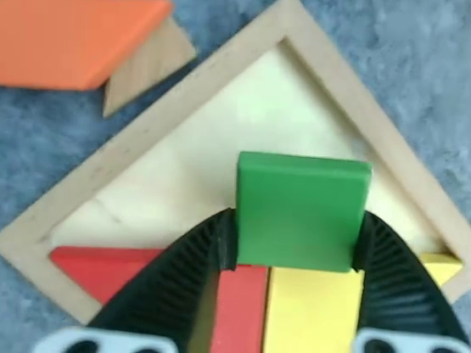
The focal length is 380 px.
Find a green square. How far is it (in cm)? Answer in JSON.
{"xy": [302, 201], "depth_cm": 10.5}
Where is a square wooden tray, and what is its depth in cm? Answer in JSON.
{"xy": [350, 103], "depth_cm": 12.0}
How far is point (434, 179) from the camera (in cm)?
12.9
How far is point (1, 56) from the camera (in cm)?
10.0
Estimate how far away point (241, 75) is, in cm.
11.9
